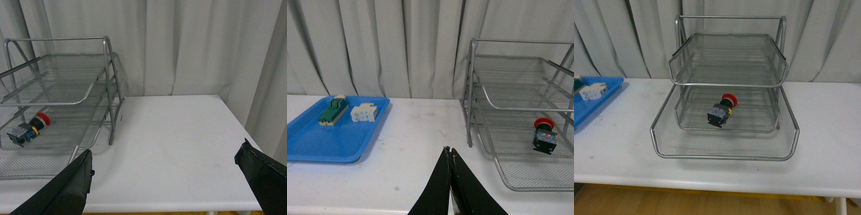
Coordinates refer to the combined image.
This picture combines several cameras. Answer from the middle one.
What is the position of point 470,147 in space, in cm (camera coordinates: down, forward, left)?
(10.5, 49.7, -11.2)

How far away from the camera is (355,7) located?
0.562 m

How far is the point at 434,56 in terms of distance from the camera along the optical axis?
0.655 meters

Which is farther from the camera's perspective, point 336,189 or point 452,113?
point 452,113

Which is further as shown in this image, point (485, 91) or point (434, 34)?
point (434, 34)

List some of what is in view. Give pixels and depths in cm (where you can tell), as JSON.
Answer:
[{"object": "white blocky component", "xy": [364, 113], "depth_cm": 58.4}, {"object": "green-topped beige block", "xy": [333, 112], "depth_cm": 59.7}, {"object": "rack", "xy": [471, 93], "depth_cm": 50.4}, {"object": "flat blue tray", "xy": [313, 144]}]

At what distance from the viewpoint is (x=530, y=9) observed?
1.816 feet

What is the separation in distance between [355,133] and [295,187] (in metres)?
0.195

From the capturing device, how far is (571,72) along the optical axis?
1.634 ft

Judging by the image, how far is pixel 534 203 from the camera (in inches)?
14.03

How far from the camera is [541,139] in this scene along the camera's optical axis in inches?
13.72

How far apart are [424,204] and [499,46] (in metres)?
0.652

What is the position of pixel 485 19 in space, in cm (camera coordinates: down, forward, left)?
(-29.2, 57.2, -17.7)

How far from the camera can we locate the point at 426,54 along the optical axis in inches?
25.66

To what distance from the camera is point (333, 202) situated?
352mm

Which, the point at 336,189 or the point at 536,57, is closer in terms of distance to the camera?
the point at 336,189

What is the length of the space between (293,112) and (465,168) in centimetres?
76.2

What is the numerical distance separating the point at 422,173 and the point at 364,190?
0.129m
